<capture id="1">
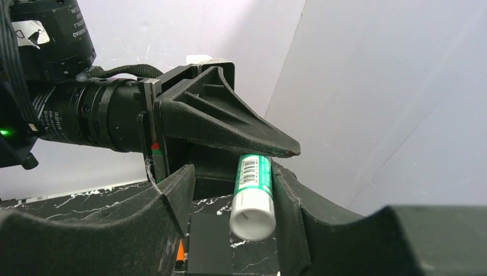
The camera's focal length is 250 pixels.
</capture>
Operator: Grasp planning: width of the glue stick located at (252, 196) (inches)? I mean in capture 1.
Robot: 0.7
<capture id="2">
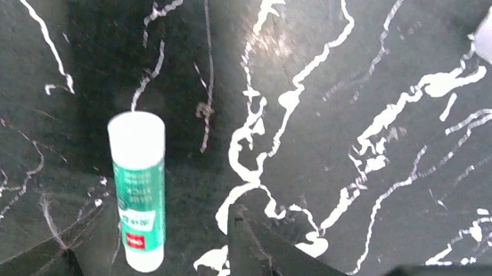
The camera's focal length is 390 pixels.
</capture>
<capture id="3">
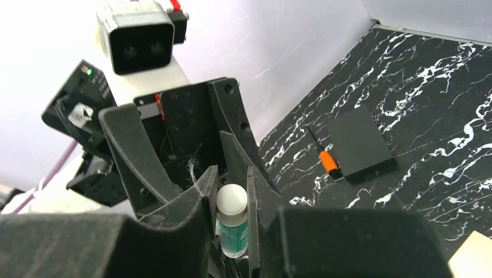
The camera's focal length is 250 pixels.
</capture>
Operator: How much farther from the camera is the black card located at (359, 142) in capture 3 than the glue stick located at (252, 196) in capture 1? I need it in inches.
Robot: 16.5
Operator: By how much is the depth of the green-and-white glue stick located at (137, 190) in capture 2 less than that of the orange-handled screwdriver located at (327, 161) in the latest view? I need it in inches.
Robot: 16.3
